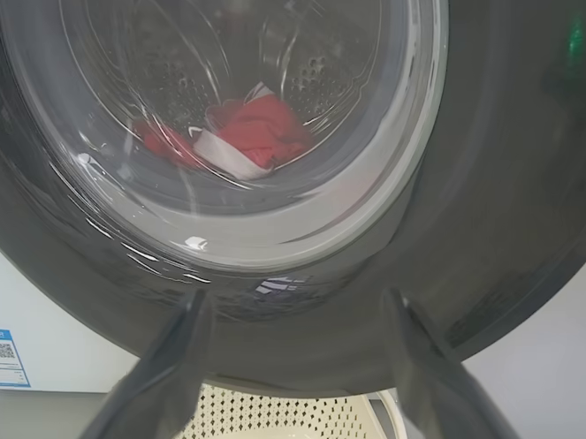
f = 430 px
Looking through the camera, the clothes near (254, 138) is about 0.476 metres away.
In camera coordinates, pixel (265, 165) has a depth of 0.470 metres.
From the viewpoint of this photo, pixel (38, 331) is 0.491 metres away.
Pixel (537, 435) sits 0.624 metres from the camera.
